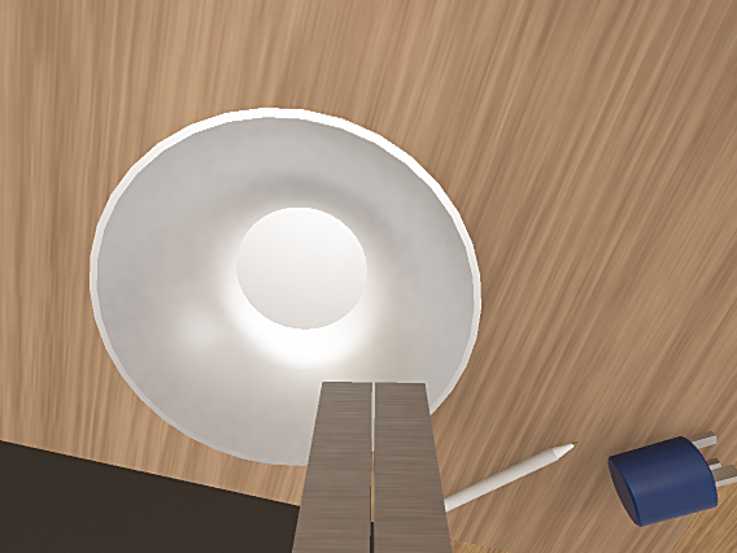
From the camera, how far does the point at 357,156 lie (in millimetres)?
197

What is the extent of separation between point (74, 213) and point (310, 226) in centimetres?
12.2

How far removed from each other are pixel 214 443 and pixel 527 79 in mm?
226

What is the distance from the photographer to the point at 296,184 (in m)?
0.226

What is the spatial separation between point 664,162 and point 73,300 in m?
0.317

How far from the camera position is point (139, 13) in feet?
0.672

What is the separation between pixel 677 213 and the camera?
239 mm

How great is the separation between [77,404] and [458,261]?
245mm

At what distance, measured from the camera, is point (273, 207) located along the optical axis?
0.763ft

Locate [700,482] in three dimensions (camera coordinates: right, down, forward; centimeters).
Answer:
(18.4, 11.4, 26.3)

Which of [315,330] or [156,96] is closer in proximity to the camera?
[156,96]

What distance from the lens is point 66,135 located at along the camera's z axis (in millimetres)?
224

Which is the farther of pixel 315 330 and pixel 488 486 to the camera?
pixel 488 486

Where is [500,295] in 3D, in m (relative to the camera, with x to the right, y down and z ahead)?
(0.072, 0.010, 0.256)

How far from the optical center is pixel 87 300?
0.256m

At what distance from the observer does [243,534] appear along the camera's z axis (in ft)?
2.160
